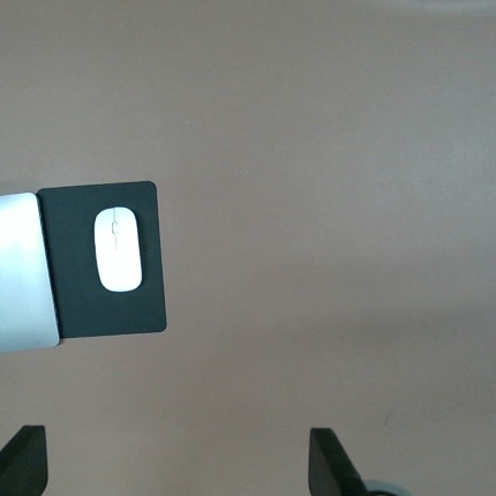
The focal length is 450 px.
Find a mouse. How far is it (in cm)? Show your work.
Position in the image: (115, 224)
Opposite edges: (113, 207), (121, 290)
Apparent span = sqrt((121 - 113)^2 + (290 - 207)^2) = 83 px
Real span ≈ 11.4 cm
Distance = focal length * real span / apparent span = 450 * 11.4 / 83 = 61.8 cm
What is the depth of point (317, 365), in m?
0.640
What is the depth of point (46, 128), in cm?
59.4
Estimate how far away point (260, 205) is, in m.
0.611
